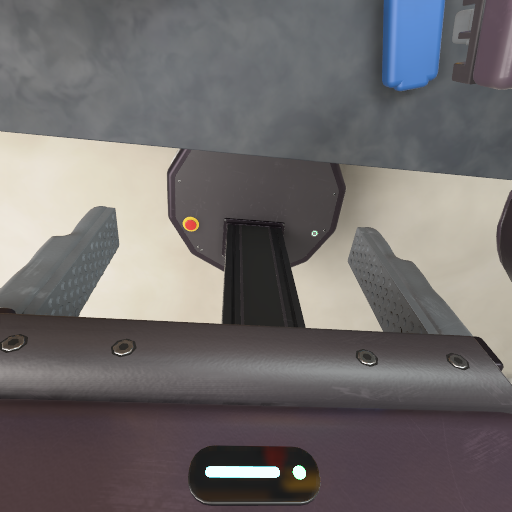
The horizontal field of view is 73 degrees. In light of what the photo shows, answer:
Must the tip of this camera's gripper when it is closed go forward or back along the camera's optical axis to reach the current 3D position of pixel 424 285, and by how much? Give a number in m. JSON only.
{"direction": "back", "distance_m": 0.039}

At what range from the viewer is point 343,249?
54.76 inches

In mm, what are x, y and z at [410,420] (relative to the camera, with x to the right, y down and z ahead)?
(27, 29, 61)

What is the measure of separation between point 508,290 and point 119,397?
1891 millimetres

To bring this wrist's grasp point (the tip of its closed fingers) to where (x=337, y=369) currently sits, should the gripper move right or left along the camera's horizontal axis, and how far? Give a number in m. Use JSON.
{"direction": "right", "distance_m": 0.025}

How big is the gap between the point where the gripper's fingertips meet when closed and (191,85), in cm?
29.3

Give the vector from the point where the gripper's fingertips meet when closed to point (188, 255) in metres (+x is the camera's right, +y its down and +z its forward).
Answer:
(-0.261, 0.008, 1.208)

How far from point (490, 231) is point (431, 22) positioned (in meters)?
1.299

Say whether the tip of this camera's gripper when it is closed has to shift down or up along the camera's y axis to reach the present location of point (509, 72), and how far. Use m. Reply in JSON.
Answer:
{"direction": "up", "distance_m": 0.077}

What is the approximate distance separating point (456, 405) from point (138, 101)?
1.379 feet

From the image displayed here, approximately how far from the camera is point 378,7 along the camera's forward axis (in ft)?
1.165

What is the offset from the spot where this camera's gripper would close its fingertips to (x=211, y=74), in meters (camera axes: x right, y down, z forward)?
(-0.041, -0.191, 0.216)

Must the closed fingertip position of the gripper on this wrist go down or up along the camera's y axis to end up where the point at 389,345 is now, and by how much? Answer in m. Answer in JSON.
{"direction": "down", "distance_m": 0.030}

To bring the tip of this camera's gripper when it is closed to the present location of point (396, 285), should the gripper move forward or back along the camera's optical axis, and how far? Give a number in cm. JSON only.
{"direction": "back", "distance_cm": 4.0}

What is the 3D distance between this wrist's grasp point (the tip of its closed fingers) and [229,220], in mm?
849

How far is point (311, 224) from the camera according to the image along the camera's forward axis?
1.032 meters

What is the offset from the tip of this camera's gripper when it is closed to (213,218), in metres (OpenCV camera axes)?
(-0.116, -0.100, 0.843)

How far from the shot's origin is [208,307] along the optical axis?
1515mm

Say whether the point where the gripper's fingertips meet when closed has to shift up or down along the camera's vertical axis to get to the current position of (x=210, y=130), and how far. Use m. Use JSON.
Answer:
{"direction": "up", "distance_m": 0.141}

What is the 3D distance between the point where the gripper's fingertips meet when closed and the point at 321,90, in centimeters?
30.4
